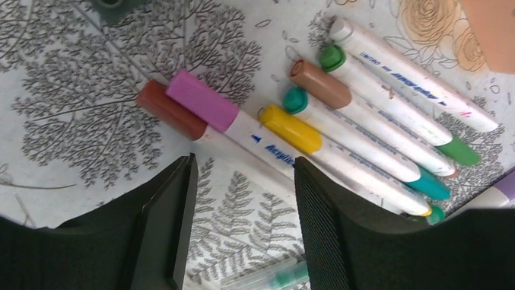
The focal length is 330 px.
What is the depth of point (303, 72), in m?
0.147
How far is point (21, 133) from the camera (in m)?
0.129
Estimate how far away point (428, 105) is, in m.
0.185
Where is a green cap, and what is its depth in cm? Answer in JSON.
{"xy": [332, 59], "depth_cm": 15.1}
